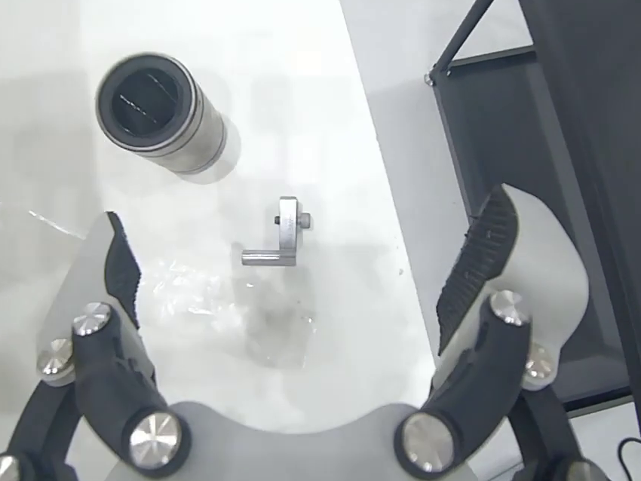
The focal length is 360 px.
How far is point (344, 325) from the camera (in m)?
0.229
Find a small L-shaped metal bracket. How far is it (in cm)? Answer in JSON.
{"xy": [289, 217], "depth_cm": 21.2}
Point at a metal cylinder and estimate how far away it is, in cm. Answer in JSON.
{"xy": [155, 112], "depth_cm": 21.6}
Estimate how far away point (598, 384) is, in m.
0.709
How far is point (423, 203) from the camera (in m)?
0.841
